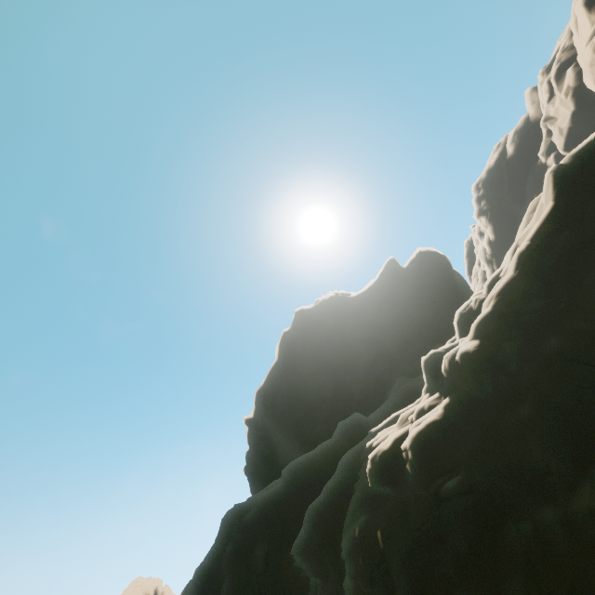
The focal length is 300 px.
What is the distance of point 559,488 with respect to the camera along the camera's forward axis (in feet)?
27.9

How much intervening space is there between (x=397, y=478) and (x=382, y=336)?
3134cm

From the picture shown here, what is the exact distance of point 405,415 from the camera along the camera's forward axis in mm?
13086

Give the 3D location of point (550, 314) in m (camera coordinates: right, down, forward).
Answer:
(7.96, 0.54, 9.35)

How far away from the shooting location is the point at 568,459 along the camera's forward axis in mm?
9125

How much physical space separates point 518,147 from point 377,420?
90644 mm

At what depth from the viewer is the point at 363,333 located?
41719mm

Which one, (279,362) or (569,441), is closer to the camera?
(569,441)

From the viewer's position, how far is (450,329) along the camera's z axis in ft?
128

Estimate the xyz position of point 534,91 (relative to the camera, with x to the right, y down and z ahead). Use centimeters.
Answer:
(5567, -4845, 7000)

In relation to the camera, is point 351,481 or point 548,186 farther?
point 351,481

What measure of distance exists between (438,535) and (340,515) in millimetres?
6756

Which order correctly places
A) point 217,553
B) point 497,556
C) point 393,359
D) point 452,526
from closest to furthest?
point 497,556
point 452,526
point 217,553
point 393,359

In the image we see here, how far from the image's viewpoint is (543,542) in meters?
7.59

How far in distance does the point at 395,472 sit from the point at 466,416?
336 centimetres

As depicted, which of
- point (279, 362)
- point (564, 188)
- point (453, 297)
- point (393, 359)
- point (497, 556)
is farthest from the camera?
point (279, 362)

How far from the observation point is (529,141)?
76750 millimetres

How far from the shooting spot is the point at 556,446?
9.44 meters

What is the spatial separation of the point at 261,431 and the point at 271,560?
3156 centimetres

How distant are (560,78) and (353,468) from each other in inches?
3057

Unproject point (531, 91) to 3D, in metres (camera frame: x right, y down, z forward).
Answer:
(55.61, -48.97, 70.75)

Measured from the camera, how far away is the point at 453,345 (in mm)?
13789

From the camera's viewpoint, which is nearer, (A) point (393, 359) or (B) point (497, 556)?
(B) point (497, 556)
